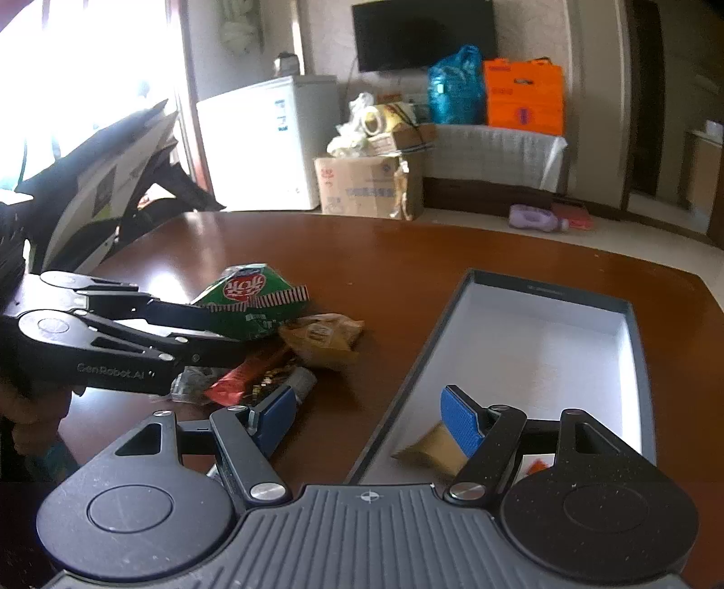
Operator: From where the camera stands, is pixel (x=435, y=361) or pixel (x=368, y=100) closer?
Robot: pixel (x=435, y=361)
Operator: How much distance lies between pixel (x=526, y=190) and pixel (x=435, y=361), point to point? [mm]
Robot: 1728
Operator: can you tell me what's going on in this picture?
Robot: a gripper is held over a table with a few wrapped packets and a white bin, while another black gripper reaches in from the left.
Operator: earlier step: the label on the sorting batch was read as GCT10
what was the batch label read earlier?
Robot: the batch label was GCT10.
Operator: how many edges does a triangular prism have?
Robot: nine edges
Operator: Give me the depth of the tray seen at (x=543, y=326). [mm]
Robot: 290
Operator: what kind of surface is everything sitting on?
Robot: it's all on a shiny brown table top.
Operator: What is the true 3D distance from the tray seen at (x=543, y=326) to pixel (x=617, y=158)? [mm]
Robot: 2138
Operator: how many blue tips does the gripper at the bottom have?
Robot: two blue tips
